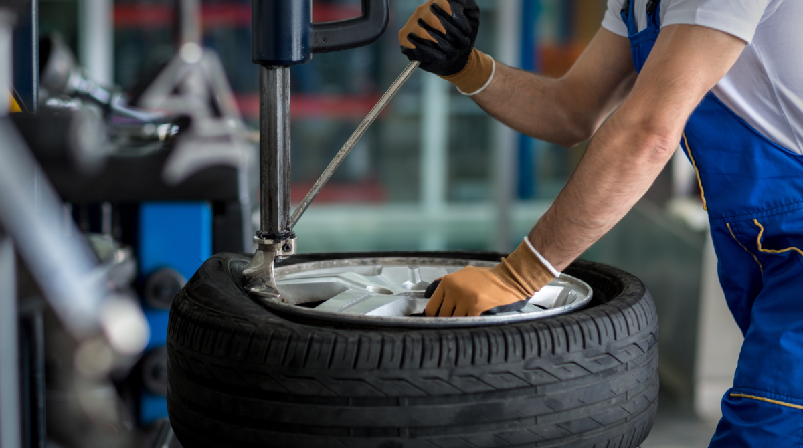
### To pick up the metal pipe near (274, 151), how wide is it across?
approximately 0.04 m

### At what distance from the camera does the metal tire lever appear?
approximately 1.53 m

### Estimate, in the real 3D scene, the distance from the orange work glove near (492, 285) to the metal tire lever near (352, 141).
approximately 0.28 m

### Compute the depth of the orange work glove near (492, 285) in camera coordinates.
approximately 1.45 m

